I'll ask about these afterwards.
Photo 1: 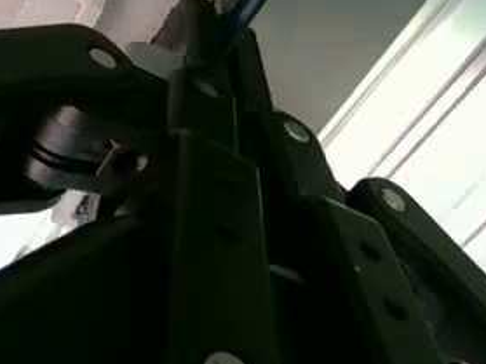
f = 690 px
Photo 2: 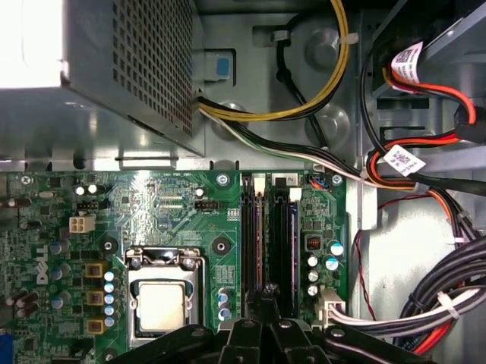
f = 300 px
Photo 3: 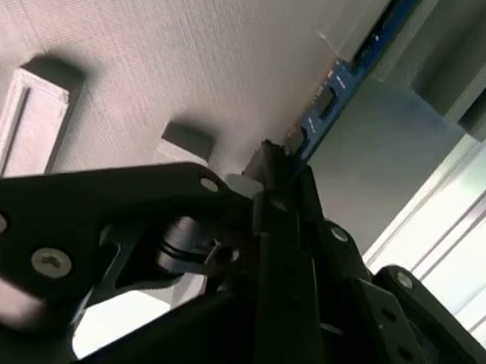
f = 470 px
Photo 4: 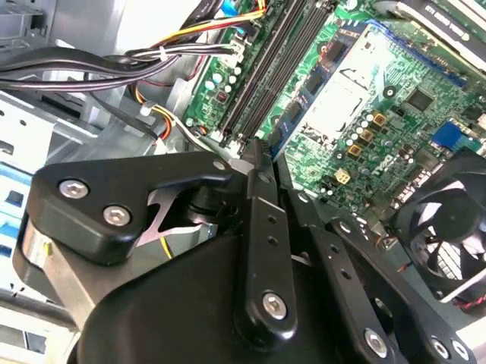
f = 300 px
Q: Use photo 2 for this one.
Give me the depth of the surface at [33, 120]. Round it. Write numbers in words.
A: nine centimetres
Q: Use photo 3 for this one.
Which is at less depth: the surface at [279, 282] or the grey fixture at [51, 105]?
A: the surface at [279, 282]
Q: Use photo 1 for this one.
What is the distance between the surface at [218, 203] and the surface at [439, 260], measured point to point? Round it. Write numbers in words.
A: four centimetres
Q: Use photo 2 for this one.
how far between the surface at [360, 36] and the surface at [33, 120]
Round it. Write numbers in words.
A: nineteen centimetres
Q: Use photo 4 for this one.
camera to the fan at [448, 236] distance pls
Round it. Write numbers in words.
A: twenty-three centimetres
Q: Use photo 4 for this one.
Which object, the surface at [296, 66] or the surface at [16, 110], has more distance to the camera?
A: the surface at [296, 66]
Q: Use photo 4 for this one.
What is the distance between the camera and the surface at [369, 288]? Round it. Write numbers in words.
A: eleven centimetres
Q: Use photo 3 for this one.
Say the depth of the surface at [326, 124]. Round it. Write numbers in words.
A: fourteen centimetres
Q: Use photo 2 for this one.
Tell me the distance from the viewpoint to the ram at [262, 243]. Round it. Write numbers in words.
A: nineteen centimetres
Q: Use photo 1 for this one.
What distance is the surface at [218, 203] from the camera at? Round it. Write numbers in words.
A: nine centimetres
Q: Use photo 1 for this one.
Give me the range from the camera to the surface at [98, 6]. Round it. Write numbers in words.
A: sixteen centimetres
